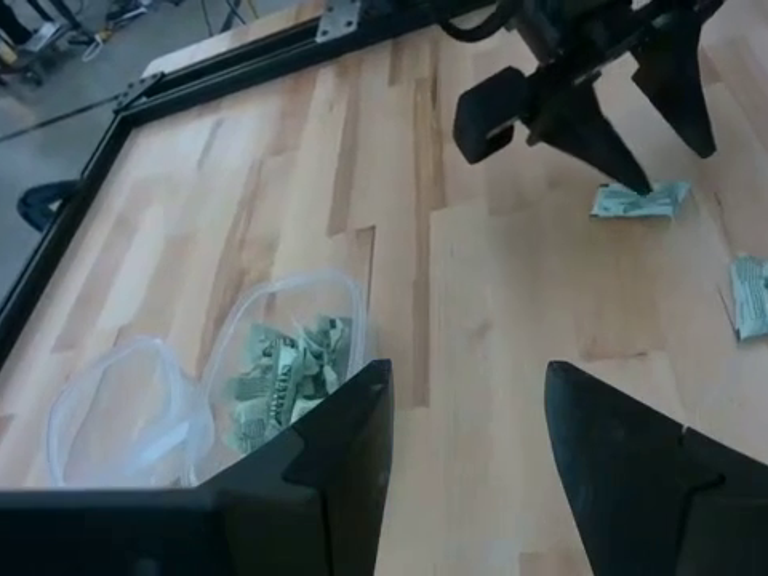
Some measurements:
Which side of the image, right or left, is nearer to the container seen at (128, 429)?
Options: right | left
Answer:
left
Should a rope on the pale green Stevia packet seen at (756, 271) be pulled rightwards to centre it in the frame?
Options: no | yes
Answer:
no
